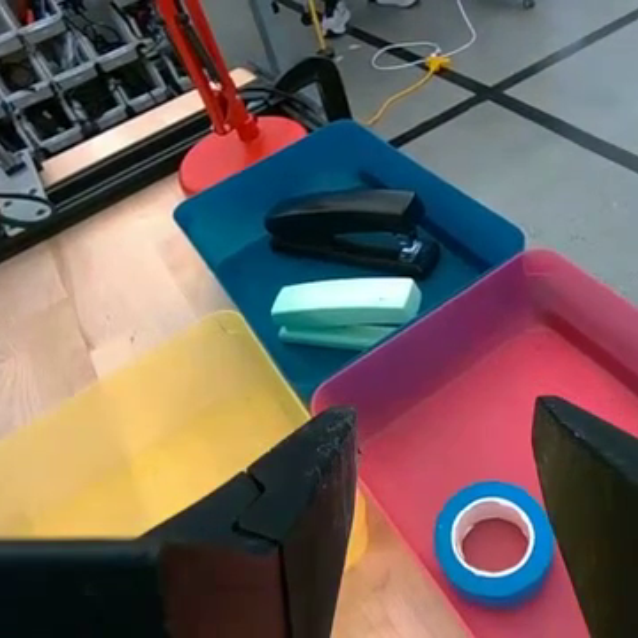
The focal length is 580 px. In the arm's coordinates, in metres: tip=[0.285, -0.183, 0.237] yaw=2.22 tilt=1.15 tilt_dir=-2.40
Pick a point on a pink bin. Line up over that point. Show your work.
Pink bin: at (537, 335)
Spot straight below the gripper: below the picture
Error right in the picture ~ 0.049 m
Error up in the picture ~ 0.217 m
Picture right, in the arm's axes = (cos(yaw), sin(yaw)) = (cos(2.22), sin(2.22)) = (-0.605, 0.797)
Picture up, in the arm's axes = (-sin(yaw), cos(yaw)) = (-0.797, -0.605)
Move = error right * picture right + error up * picture up = 0.049 * (-0.605, 0.797) + 0.217 * (-0.797, -0.605) = (-0.203, -0.092) m
Goal = tip + move = (0.285, -0.183) + (-0.203, -0.092) = (0.082, -0.275) m
Length of the move = sqrt((-0.203)**2 + (-0.092)**2) = 0.223 m
Lined up before the move (within 0.02 m)? 0.223 >= 0.02, so no
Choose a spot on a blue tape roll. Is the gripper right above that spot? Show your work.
Blue tape roll: at (490, 498)
Spot straight below the gripper: below the picture
Error right in the picture ~ 0.002 m
Error up in the picture ~ 0.090 m
Picture right, in the arm's axes = (cos(yaw), sin(yaw)) = (cos(2.22), sin(2.22)) = (-0.605, 0.797)
Picture up, in the arm's axes = (-sin(yaw), cos(yaw)) = (-0.797, -0.605)
Move = error right * picture right + error up * picture up = 0.002 * (-0.605, 0.797) + 0.090 * (-0.797, -0.605) = (-0.073, -0.053) m
Goal = tip + move = (0.285, -0.183) + (-0.073, -0.053) = (0.212, -0.236) m
Length of the move = sqrt((-0.073)**2 + (-0.053)**2) = 0.090 m
Lined up (within 0.02 m)? 0.090 >= 0.02, so no
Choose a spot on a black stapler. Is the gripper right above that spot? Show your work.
Black stapler: at (353, 227)
Spot straight below the gripper: below the picture
Error right in the picture ~ -0.077 m
Error up in the picture ~ 0.316 m
Picture right, in the arm's axes = (cos(yaw), sin(yaw)) = (cos(2.22), sin(2.22)) = (-0.605, 0.797)
Picture up, in the arm's axes = (-sin(yaw), cos(yaw)) = (-0.797, -0.605)
Move = error right * picture right + error up * picture up = -0.077 * (-0.605, 0.797) + 0.316 * (-0.797, -0.605) = (-0.205, -0.253) m
Goal = tip + move = (0.285, -0.183) + (-0.205, -0.253) = (0.080, -0.436) m
Length of the move = sqrt((-0.205)**2 + (-0.253)**2) = 0.326 m
Lined up (within 0.02 m)? 0.326 >= 0.02, so no
